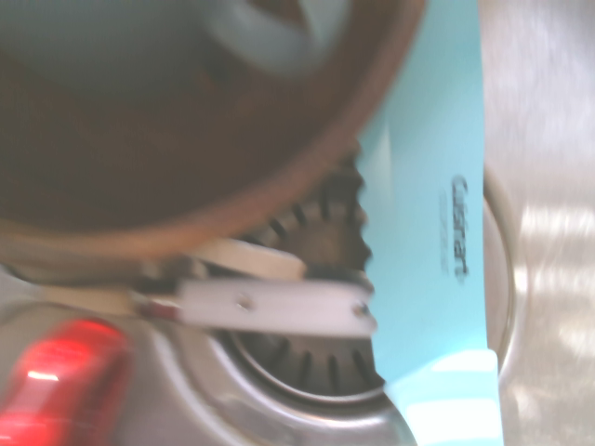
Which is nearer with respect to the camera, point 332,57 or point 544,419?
point 332,57

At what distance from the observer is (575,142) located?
0.625ft

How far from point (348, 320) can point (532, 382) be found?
0.216 feet

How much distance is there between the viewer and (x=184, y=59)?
146mm

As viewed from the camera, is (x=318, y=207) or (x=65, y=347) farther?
(x=318, y=207)

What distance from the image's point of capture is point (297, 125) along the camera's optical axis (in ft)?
0.462

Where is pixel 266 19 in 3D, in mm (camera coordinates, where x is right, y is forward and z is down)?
(-7, 129, -45)

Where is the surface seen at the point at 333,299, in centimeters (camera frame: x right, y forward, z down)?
(1.0, 16.8, 2.4)

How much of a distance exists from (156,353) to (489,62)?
0.144 meters

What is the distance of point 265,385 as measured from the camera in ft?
0.597

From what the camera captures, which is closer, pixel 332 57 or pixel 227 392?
pixel 332 57

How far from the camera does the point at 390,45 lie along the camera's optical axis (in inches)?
5.15

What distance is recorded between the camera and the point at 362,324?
16.6cm

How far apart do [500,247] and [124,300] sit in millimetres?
121

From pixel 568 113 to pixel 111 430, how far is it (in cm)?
17.7

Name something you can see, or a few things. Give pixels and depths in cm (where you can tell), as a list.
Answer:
- turquoise knife [429,215]
- drain [321,362]: 20.2 cm
- white handle [274,308]: 16.8 cm

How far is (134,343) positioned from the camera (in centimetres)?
17.3

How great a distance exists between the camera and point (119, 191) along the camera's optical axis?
0.156 m
